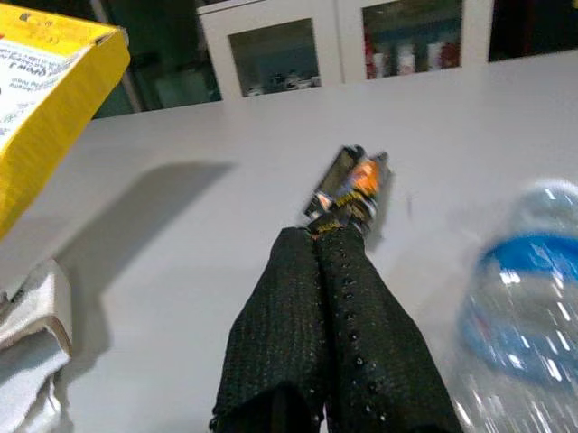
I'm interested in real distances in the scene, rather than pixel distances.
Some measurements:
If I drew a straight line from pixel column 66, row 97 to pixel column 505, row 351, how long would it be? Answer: Approximately 26.2 cm
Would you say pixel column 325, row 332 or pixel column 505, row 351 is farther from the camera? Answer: Pixel column 505, row 351
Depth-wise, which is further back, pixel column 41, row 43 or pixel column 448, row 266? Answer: Pixel column 41, row 43
